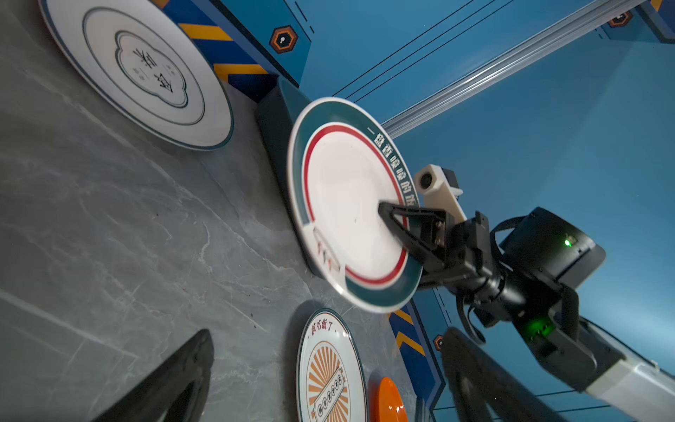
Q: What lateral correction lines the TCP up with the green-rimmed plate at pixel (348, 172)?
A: right 0.7 inches
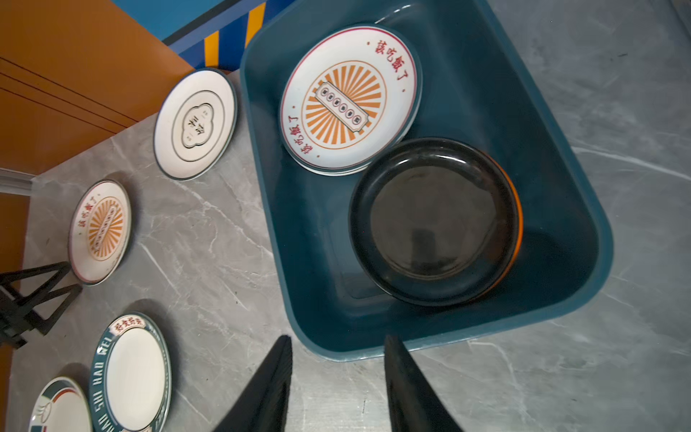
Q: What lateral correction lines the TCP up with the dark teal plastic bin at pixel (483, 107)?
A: right 5.8 inches
